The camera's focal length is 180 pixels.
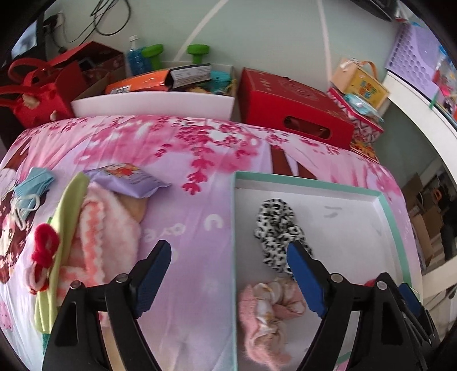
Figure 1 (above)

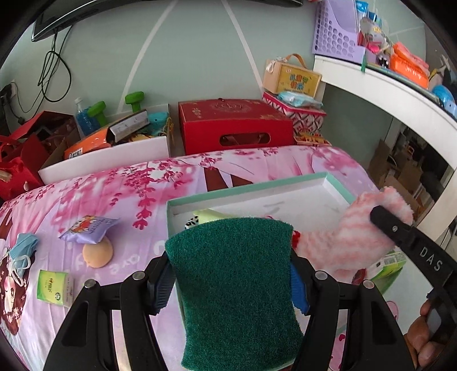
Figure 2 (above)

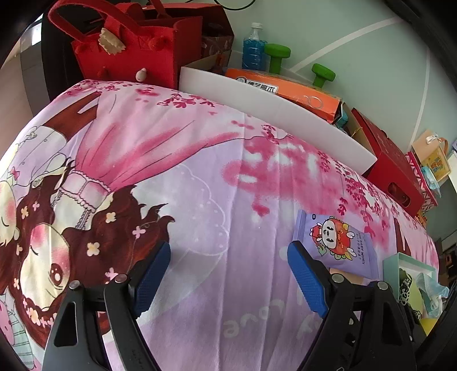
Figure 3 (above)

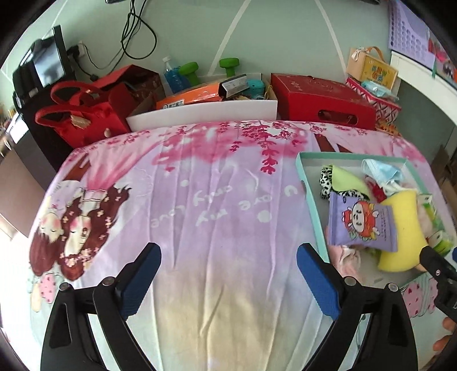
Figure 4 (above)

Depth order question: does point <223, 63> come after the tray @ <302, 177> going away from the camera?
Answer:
Yes.
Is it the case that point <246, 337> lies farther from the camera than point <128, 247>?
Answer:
No.
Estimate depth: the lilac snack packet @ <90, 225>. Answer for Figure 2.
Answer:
About 190 millimetres.
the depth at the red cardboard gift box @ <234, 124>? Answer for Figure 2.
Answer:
About 444 millimetres.
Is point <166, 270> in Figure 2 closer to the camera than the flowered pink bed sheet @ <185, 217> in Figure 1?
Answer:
Yes.
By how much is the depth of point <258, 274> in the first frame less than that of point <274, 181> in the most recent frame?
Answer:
95 millimetres.
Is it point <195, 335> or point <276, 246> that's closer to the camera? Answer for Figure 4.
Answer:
Point <195, 335>.
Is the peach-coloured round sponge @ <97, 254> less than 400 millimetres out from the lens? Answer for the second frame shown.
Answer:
Yes.
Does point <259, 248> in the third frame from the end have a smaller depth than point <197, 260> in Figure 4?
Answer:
Yes.
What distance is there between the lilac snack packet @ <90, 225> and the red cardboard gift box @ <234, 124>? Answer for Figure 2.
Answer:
About 406 millimetres.
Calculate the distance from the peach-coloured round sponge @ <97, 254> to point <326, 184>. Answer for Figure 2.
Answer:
About 403 millimetres.
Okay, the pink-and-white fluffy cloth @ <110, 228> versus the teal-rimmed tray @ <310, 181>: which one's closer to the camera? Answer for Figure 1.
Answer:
The pink-and-white fluffy cloth.
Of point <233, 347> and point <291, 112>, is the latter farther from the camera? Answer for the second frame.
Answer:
Yes.
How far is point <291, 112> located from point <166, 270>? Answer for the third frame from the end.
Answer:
About 600 millimetres.
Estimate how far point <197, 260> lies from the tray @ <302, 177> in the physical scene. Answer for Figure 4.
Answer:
About 186 millimetres.
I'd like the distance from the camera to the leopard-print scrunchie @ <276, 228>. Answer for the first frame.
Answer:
About 170 millimetres.
